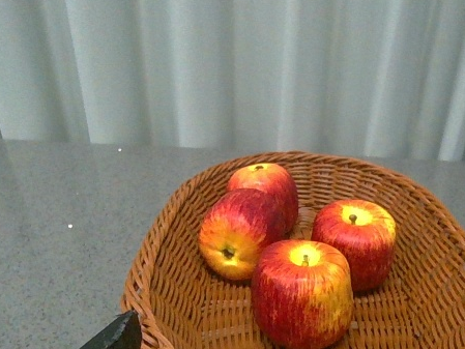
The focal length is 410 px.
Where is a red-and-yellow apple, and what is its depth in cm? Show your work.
Pixel: (243, 222)
Edge pixels: (210, 266), (269, 194)
Size in the image = √((269 − 210)² + (266 − 194)²) = 93 px
True size ≈ 7.4 cm
Depth = focal length × true size / size in the image = 410 × 7.4 / 93 = 32.6 cm
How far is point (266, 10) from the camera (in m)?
0.589
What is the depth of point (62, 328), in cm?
30.5
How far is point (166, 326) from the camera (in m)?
0.244
